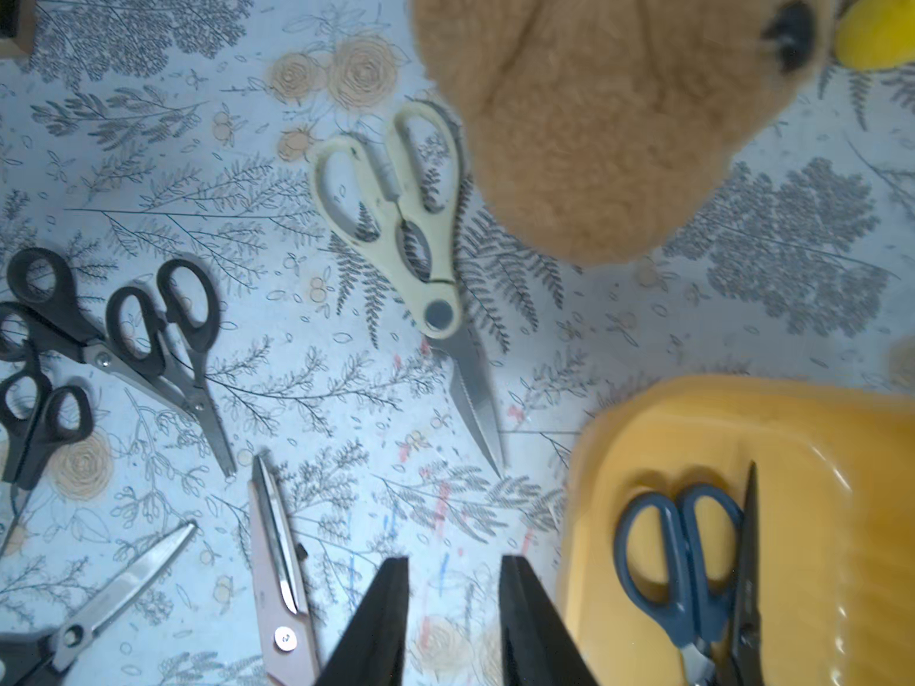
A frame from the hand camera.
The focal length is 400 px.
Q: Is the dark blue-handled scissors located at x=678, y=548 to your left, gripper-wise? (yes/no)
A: no
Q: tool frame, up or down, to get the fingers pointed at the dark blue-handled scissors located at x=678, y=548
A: down
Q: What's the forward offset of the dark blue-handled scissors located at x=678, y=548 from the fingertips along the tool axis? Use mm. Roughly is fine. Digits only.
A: 68
